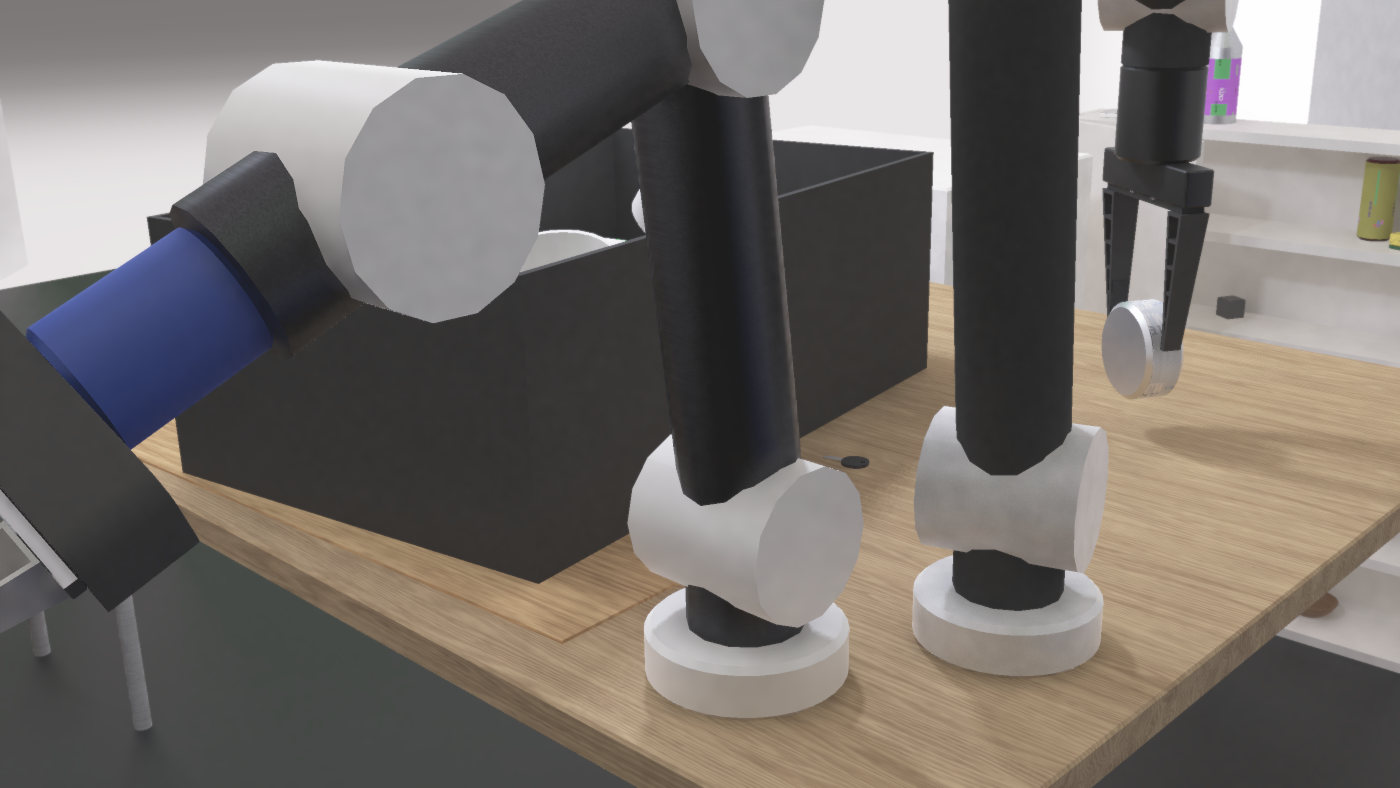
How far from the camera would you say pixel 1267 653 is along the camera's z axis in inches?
98.40

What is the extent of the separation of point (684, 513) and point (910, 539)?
29.6 centimetres

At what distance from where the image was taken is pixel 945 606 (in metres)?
0.878

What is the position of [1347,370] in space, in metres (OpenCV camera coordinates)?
(0.649, -0.024, 1.431)

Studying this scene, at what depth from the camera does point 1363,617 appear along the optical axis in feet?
8.475

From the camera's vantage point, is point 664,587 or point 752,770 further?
point 664,587

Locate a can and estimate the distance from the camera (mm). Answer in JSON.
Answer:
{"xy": [1139, 351], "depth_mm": 1210}

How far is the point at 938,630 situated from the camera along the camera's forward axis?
0.875m

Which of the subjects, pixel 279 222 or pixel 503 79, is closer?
pixel 279 222

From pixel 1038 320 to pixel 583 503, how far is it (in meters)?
0.373

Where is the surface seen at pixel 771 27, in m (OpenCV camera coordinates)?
(0.035, -0.180, 0.701)

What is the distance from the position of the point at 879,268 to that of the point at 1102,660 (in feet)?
1.777

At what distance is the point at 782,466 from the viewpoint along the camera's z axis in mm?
803

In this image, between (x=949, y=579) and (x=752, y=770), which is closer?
(x=752, y=770)

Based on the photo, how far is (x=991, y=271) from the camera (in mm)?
785

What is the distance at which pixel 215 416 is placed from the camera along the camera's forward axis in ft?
3.817

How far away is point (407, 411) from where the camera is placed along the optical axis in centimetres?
102.5

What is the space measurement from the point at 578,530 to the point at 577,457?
0.180ft
